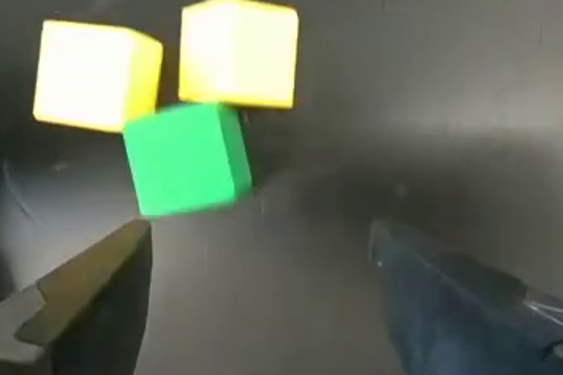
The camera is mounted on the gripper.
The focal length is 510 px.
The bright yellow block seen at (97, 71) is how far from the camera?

15.4 centimeters.

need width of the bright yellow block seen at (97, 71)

3.7 centimeters.

